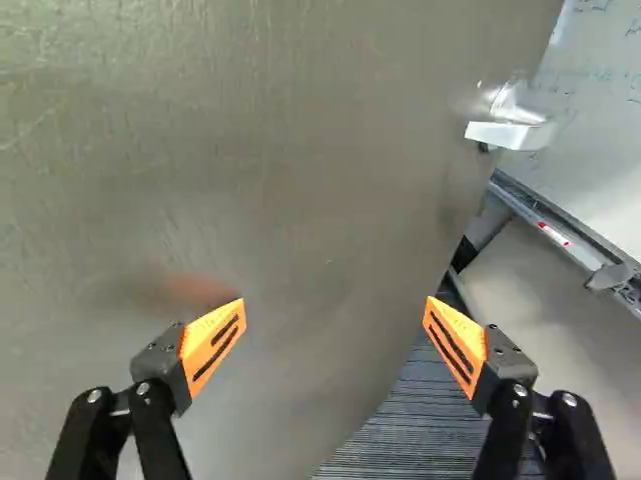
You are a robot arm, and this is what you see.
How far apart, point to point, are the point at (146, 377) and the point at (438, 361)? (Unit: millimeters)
~1214 mm

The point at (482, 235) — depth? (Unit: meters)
~1.563 m

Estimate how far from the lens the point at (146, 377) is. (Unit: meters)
~0.102 m

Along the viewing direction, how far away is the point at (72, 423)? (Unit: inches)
~3.5 in

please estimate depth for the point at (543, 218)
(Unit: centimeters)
~79.3 cm

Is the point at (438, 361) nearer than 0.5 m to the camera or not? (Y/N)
N

